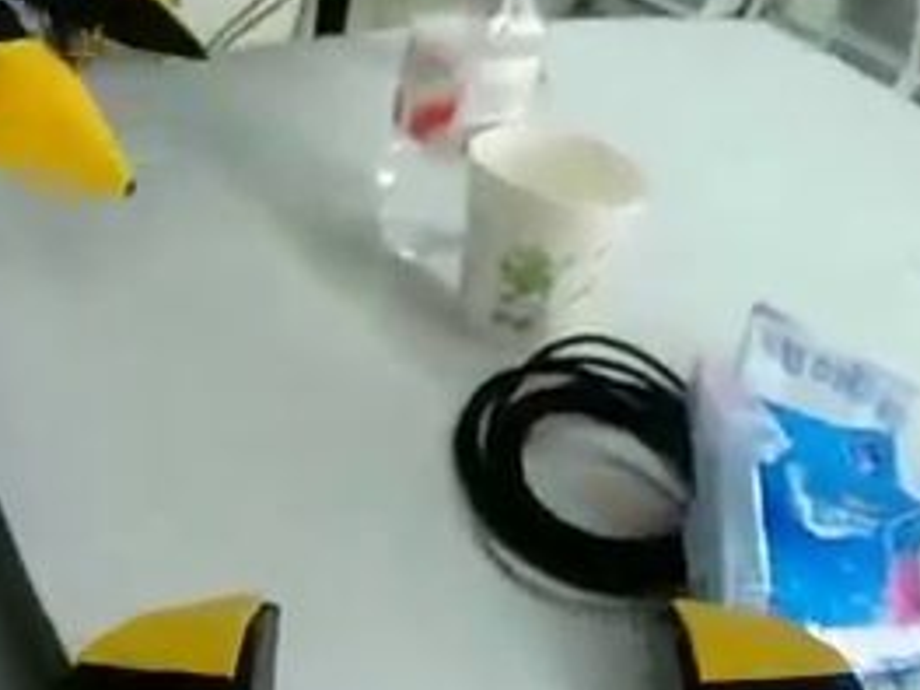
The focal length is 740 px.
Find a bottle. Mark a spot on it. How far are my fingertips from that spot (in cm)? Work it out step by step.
Where the fingertips would meet: at (513, 558), depth ≈ 12.8 cm
Bottle: at (473, 50), depth ≈ 29.4 cm
Ahead = object depth - fingertip depth = 29.4 - 12.8 = 16.6 cm
Right of the fingertips ≈ -0.2 cm
Down from the fingertips ≈ -13.9 cm
Distance = sqrt(ahead^2 + right^2 + down^2) = sqrt(16.6^2 + (-0.2)^2 + (-13.9)^2) = 21.7 cm
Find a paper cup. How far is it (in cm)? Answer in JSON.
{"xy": [529, 292], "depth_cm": 30.0}
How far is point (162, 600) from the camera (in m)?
0.194
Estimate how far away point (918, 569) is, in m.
0.224
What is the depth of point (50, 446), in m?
0.227
